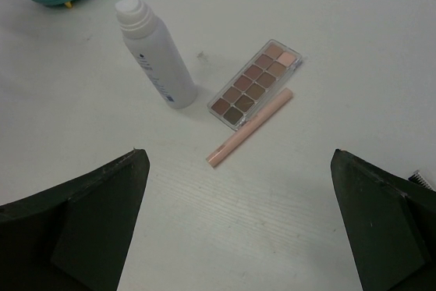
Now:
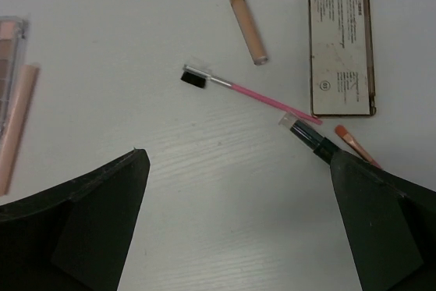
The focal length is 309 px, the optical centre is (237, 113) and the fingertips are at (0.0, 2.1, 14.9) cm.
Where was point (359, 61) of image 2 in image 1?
out of view
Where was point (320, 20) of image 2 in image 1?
out of view
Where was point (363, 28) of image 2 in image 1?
out of view
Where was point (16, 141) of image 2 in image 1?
[248, 135]
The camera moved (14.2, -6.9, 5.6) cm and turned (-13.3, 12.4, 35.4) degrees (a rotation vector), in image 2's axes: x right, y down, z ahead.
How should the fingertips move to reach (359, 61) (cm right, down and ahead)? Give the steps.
Same point in image 1: out of view, so can't triangulate
Estimated depth ≈ 25.5 cm
Right of the camera ≈ 10.2 cm
Down from the camera ≈ -4.4 cm
From the fingertips = (right, down, depth) - fingertips = (10.2, -4.4, 25.5) - (0.0, 2.1, 14.9) = (10.2, -6.5, 10.6) cm
Between the fingers? no
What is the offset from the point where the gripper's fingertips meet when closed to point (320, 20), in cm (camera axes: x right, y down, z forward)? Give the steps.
Same point in image 1: out of view, so can't triangulate
Estimated depth ≈ 26.4 cm
Right of the camera = (x - centre x) · depth / focal length = (320 - 237) · 26.4 / 309 = 7.1 cm
Down from the camera = (y - centre y) · depth / focal length = (20 - 113) · 26.4 / 309 = -7.9 cm
From the fingertips = (right, down, depth) - fingertips = (7.1, -7.9, 26.4) - (0.0, 2.1, 14.9) = (7.1, -10.0, 11.5) cm
Between the fingers? no
